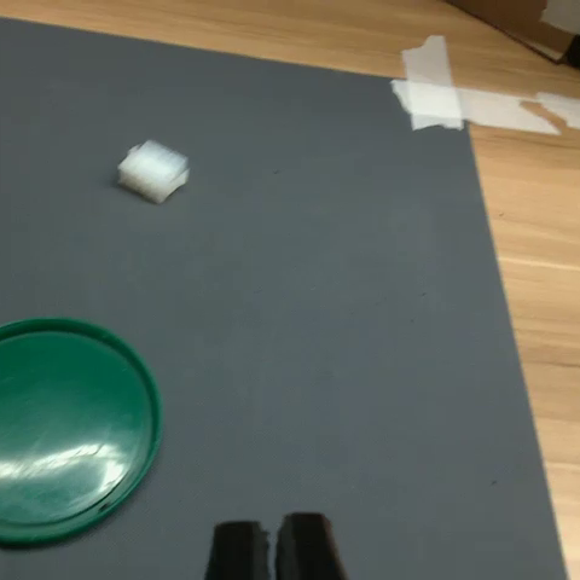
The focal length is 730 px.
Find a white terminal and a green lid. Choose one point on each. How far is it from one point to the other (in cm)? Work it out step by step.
White terminal: pixel (152, 169), depth ≈ 35.1 cm
Green lid: pixel (38, 428), depth ≈ 27.0 cm
Offset across the image ≈ 11.3 cm
Depth offset = 35.1 − 27.0 = 8.1 cm
Straight-line distance = √(offset across the image² + depth offset²) = √(11.3² + 8.1²) = 13.9 cm
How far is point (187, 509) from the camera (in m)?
0.263
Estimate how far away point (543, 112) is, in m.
0.450
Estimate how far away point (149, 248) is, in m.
0.335
